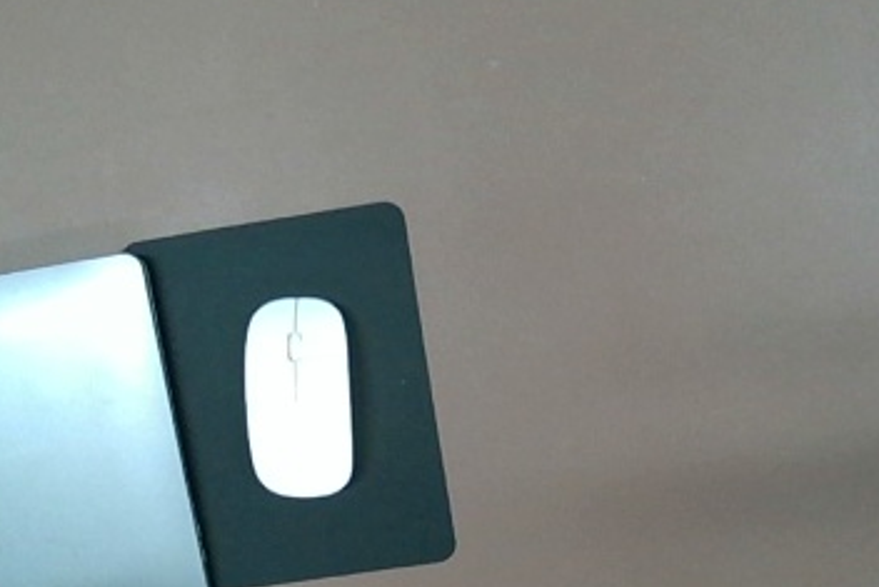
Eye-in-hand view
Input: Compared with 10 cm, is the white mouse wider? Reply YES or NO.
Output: NO
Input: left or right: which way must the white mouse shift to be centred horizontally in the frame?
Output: right
